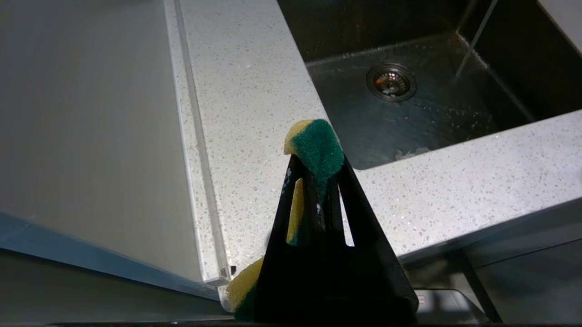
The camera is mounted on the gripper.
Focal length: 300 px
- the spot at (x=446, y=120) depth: 658 millimetres
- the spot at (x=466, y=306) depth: 867 millimetres
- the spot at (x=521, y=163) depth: 349 millimetres
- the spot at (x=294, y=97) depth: 399 millimetres
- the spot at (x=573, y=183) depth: 338 millimetres
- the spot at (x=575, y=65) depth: 494 millimetres
